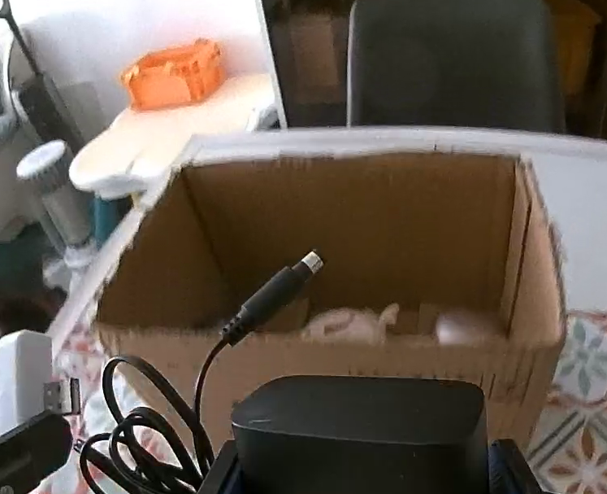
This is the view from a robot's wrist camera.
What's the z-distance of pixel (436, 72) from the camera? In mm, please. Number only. 840
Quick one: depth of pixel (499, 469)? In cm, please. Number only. 9.3
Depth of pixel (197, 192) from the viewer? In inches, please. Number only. 13.9
